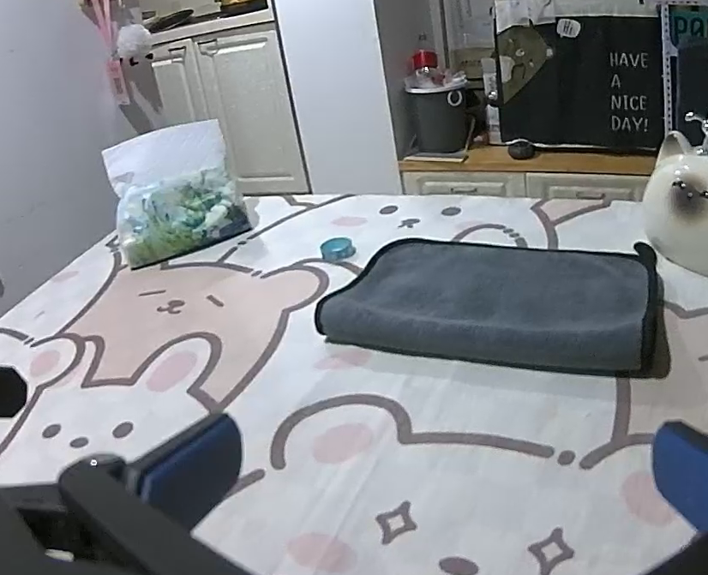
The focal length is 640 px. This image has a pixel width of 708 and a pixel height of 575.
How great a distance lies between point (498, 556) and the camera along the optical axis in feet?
1.172

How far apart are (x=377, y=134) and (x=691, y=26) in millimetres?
1262

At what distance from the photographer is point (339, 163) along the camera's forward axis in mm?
2632

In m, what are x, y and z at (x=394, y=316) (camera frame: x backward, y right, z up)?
(-0.562, 0.036, -0.026)

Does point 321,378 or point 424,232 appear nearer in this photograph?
point 321,378

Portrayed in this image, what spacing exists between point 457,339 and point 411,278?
135 mm

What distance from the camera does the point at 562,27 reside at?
2.035 metres

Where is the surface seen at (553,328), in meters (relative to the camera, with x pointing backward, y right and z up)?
(-0.514, 0.166, -0.035)

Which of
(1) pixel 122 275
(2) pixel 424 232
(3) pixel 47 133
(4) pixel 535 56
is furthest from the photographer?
(4) pixel 535 56

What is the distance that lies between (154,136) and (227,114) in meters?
2.032

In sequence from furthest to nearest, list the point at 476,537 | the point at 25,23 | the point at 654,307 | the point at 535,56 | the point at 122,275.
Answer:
the point at 535,56, the point at 25,23, the point at 122,275, the point at 654,307, the point at 476,537

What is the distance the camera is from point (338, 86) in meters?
2.443

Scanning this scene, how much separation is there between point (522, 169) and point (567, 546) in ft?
6.818

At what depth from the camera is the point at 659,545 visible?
1.086 feet

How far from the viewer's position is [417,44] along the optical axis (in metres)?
2.497

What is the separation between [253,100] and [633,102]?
1563 millimetres

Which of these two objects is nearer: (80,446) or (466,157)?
(80,446)

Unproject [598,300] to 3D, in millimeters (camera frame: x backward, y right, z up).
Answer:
(-547, 220, -12)

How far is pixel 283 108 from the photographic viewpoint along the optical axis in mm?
2623

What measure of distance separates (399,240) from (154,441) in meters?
0.353

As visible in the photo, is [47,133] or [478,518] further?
[47,133]

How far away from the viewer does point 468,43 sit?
2588mm

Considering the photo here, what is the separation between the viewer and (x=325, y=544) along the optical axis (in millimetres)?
393
